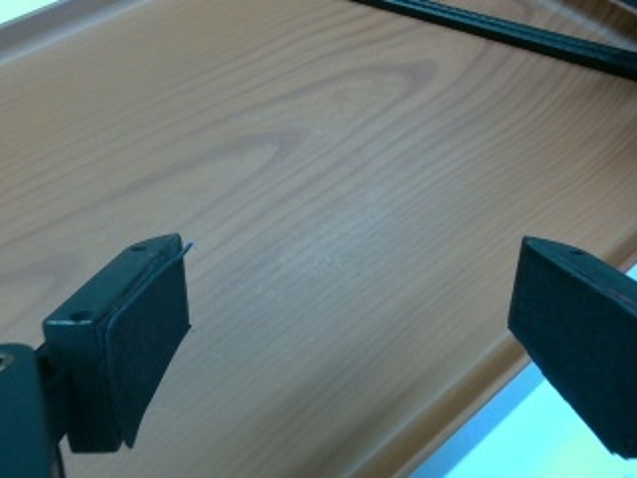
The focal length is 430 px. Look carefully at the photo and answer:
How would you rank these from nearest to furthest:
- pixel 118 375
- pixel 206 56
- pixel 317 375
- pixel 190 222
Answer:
pixel 118 375, pixel 317 375, pixel 190 222, pixel 206 56

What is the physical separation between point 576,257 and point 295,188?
10.9cm

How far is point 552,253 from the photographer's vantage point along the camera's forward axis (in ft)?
0.29

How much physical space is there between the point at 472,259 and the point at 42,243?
0.16 meters

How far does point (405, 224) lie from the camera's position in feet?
0.54

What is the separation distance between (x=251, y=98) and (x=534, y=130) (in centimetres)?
12.6

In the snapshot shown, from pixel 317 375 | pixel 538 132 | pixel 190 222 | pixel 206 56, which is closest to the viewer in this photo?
pixel 317 375

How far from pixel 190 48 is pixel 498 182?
0.531ft

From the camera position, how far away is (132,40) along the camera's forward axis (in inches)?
8.70

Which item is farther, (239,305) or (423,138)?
(423,138)

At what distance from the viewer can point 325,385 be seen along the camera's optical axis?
0.14 meters

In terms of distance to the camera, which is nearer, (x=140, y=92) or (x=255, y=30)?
(x=140, y=92)

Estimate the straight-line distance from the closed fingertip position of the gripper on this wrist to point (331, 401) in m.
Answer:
0.05

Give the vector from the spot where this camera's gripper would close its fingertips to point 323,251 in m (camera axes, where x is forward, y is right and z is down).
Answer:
(0.046, -0.005, -0.003)

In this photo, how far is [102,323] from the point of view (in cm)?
6.6

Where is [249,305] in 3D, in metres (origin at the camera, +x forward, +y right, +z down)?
(0.150, -0.024, 0.023)

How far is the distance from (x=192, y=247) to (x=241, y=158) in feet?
0.15

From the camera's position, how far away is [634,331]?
0.07m

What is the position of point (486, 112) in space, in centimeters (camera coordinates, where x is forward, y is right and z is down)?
(19.3, 7.5, -5.6)

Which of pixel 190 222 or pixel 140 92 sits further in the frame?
pixel 140 92

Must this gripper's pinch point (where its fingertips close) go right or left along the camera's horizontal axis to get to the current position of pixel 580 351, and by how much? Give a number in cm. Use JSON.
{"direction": "right", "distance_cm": 4.1}

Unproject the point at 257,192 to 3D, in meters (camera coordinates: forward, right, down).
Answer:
(0.174, -0.025, -0.019)

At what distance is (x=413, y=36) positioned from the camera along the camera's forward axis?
0.718ft

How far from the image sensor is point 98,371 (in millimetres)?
67

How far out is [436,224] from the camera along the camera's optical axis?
16.5 centimetres

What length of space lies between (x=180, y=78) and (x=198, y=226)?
86 mm

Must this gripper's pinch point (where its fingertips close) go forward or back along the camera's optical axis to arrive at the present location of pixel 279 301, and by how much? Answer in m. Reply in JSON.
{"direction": "forward", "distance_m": 0.037}
